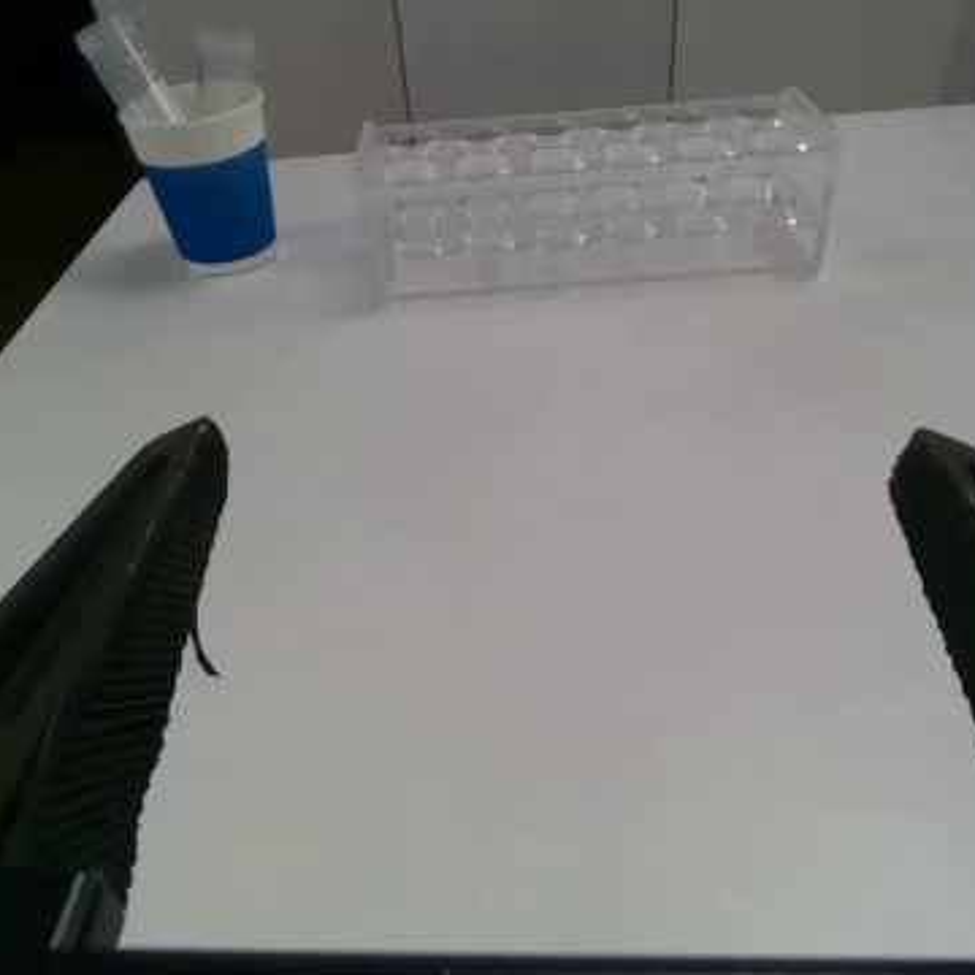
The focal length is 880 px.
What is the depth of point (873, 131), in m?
0.60
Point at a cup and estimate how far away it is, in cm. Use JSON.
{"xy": [201, 153], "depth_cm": 46.2}
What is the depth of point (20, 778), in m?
0.07
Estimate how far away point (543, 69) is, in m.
1.29
